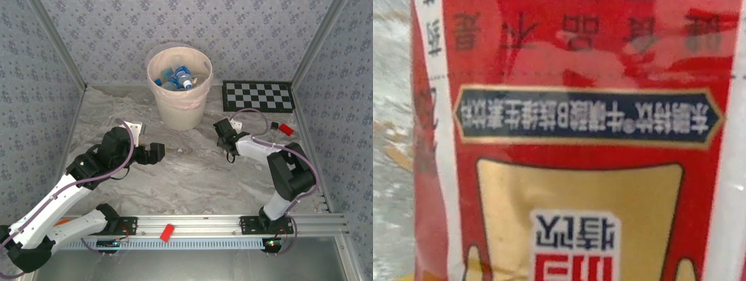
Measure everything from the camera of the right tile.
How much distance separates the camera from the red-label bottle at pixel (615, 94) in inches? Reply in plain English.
2.3in.

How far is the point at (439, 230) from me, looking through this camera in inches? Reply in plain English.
That's 2.5in.

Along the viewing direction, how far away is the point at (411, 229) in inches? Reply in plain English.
The depth is 5.4in.

